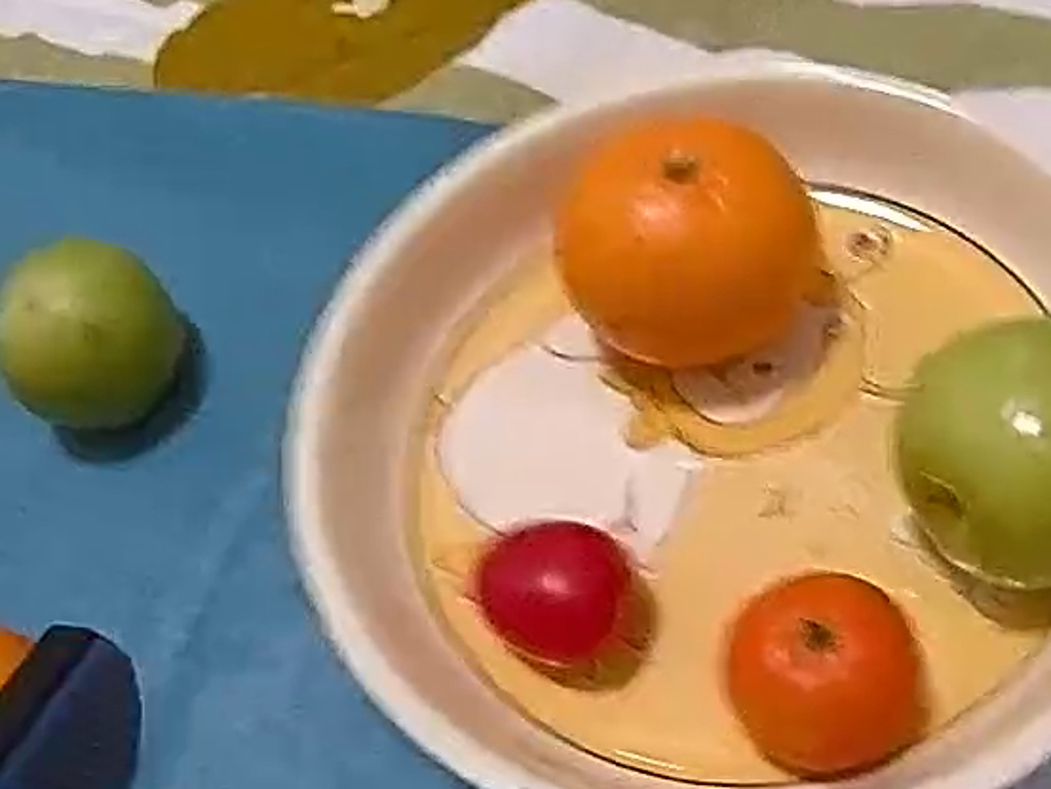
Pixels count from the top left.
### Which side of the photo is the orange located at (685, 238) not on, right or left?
Left.

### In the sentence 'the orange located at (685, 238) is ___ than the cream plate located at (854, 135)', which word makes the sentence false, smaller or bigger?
Bigger.

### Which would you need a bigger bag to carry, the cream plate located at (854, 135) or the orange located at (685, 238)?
The cream plate.

